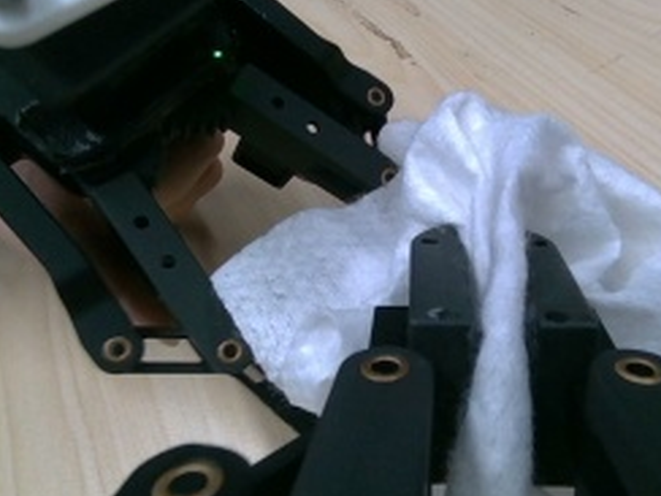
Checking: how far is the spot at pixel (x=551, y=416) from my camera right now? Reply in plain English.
The spot at pixel (x=551, y=416) lies at roughly 7.4 centimetres from the camera.

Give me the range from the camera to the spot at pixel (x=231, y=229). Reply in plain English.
The z-distance from the camera to the spot at pixel (x=231, y=229) is 23.8 centimetres.

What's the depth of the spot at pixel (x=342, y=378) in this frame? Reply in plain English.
The spot at pixel (x=342, y=378) is at a depth of 6.9 centimetres.

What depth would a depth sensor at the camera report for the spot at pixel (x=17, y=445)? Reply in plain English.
From the viewpoint of this photo, the spot at pixel (x=17, y=445) is 20.4 centimetres away.

